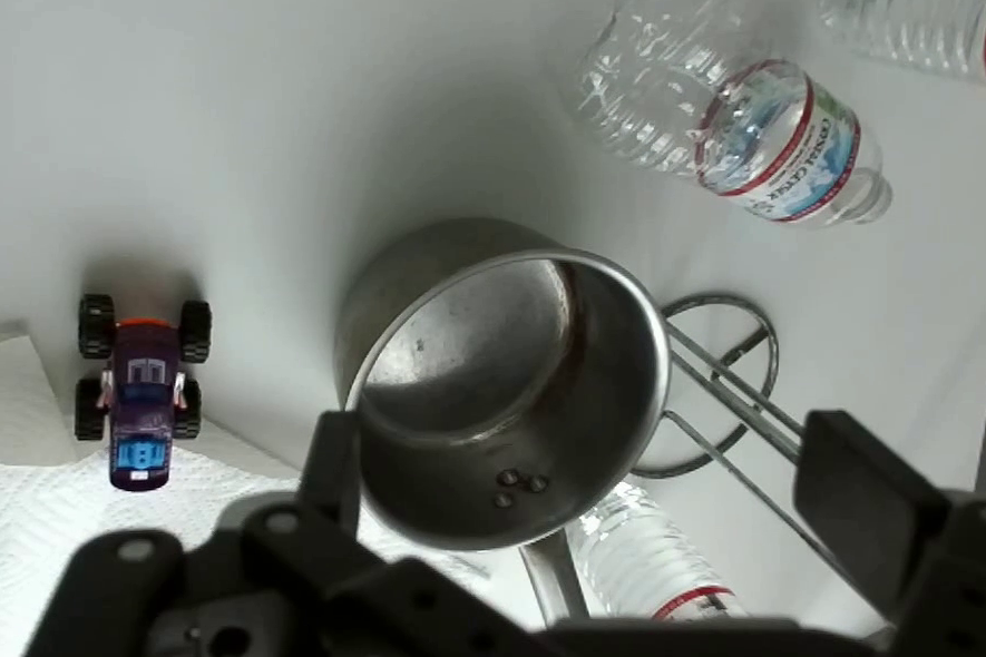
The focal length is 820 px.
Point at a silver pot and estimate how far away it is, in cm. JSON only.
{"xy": [499, 344], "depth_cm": 43.0}
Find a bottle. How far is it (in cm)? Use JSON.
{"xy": [708, 110], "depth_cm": 35.9}
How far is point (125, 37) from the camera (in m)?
0.315
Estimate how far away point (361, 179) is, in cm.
37.0
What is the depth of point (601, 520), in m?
0.479
